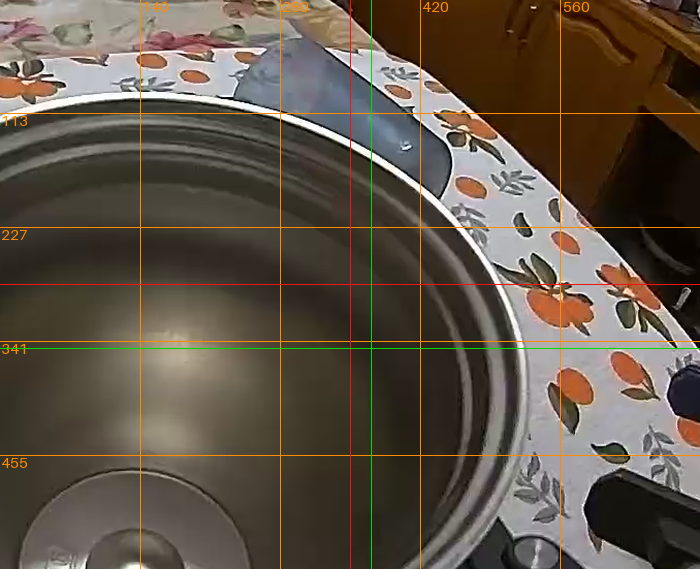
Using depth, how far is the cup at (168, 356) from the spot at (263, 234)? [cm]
3.4

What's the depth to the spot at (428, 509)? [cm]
9.2

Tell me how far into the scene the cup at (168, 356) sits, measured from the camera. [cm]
12.8

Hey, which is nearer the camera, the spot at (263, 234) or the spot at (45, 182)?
spot at (45, 182)

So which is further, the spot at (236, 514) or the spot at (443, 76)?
spot at (443, 76)

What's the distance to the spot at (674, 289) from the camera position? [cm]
133.7

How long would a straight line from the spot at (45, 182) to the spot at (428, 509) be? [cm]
8.1

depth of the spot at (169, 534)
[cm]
13.3

